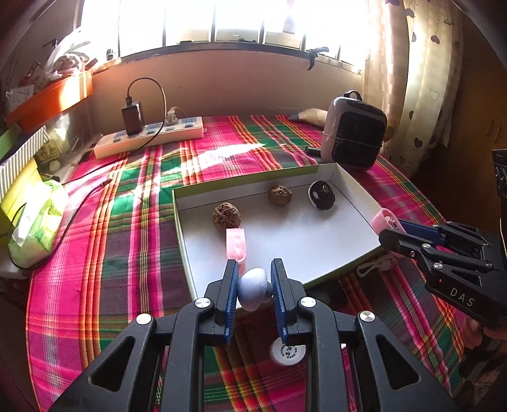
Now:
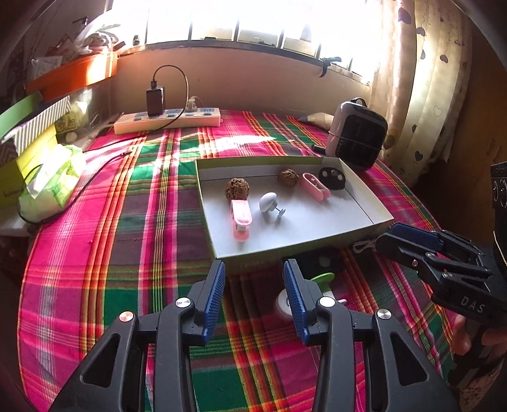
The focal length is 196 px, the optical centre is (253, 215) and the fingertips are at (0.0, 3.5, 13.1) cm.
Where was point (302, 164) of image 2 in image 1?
[295, 176]
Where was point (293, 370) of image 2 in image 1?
[292, 410]
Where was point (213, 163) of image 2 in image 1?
[192, 190]
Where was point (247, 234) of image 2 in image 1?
[243, 269]
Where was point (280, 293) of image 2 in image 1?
[273, 343]
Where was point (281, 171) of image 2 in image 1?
[271, 189]
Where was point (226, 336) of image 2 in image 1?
[222, 384]
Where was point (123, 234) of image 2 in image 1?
[108, 280]
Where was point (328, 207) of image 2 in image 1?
[328, 225]
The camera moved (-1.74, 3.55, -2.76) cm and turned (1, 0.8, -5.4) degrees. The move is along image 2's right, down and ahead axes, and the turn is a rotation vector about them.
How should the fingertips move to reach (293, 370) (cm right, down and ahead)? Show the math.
In image 1: (292, 410)
Lens distortion: too large to triangulate
Depth ≈ 12.0 cm
Right of the camera ≈ 3.3 cm
Down from the camera ≈ 12.6 cm
Offset = (right, down, depth) − fingertips = (3.3, 12.6, 12.0) − (0.0, 3.5, 13.1) = (3.3, 9.1, -1.1) cm
Is that point where the fingertips would close? no
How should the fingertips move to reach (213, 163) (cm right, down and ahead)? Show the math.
In image 1: (192, 190)
Lens distortion: small
With the camera's turn undone = (192, 190) rotated by (-1, -0.8, 5.4) degrees = (192, 188)
Shift in y = 188 − 163 = 25 px
Pixels from centre = 188 − 215 = -27 px
Depth = (focal length × move down − pixels from centre × move ahead) / shift = (196 × 3.55 − (-27) × (-2.76)) / 25 = (695.8 − 74.52) / 25 = 621.28 / 25 = 24.9 cm
Right of the camera ≈ -5.3 cm
Down from the camera ≈ -6.9 cm
Offset = (right, down, depth) − fingertips = (-5.3, -6.9, 24.9) − (0.0, 3.5, 13.1) = (-5.3, -10.4, 11.8) cm
Is that point where the fingertips would close? no
